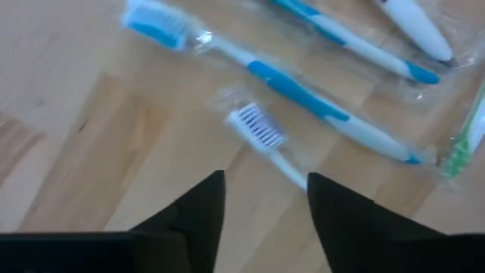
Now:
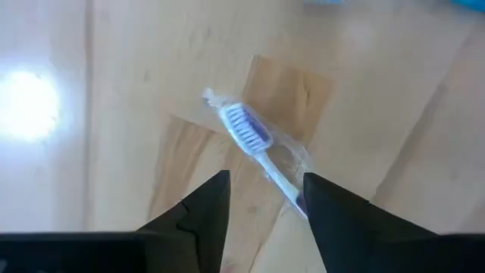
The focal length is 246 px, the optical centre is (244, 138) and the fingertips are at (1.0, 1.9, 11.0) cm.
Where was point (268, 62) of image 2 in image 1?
[113, 81]
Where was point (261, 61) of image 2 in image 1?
[107, 78]
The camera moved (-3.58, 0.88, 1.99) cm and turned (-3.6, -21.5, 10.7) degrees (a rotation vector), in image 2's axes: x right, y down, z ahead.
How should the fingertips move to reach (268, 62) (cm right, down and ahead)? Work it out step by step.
Match in image 1: (113, 81)
Lens distortion: small
With the camera's turn undone = (113, 81) rotated by (3.6, 21.5, -10.7) degrees = (206, 87)
Parallax in x = 206 − 268 = -62 px
Pixels from centre = 206 − 244 = -38 px
Depth = (focal length × move right − pixels from centre × move ahead) ÷ parallax = (246 × (-3.58) − (-38) × 1.99) ÷ (-62) = (-880.68 − (-75.62)) ÷ (-62) = -805.06 ÷ (-62) = 13.0 cm
Right of the camera = (x − centre x) × depth ÷ focal length = (268 − 244) × 13.0 ÷ 246 = 1.3 cm
Down from the camera = (y − centre y) × depth ÷ focal length = (62 − 138) × 13.0 ÷ 246 = -4.0 cm
Offset = (right, down, depth) − fingertips = (1.3, -4.0, 13.0) − (1.0, 1.9, 11.0) = (0.3, -5.9, 2.0) cm
Would closing now pinch that exact spot? no
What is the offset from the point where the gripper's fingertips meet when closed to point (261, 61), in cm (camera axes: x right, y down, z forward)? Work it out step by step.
Match in image 1: (107, 78)
Lens distortion: small
With the camera's turn undone = (107, 78) rotated by (3.6, 21.5, -10.7) degrees = (201, 86)
Parallax in x = 201 − 261 = -60 px
Pixels from centre = 201 − 244 = -43 px
Depth = (focal length × move right − pixels from centre × move ahead) ÷ parallax = (246 × (-3.58) − (-43) × 1.99) ÷ (-60) = (-880.68 − (-85.57)) ÷ (-60) = -795.11 ÷ (-60) = 13.3 cm
Right of the camera = (x − centre x) × depth ÷ focal length = (261 − 244) × 13.3 ÷ 246 = 0.9 cm
Down from the camera = (y − centre y) × depth ÷ focal length = (61 − 138) × 13.3 ÷ 246 = -4.2 cm
Offset = (right, down, depth) − fingertips = (0.9, -4.2, 13.3) − (1.0, 1.9, 11.0) = (-0.1, -6.1, 2.3) cm
Would closing now pinch that exact spot? no
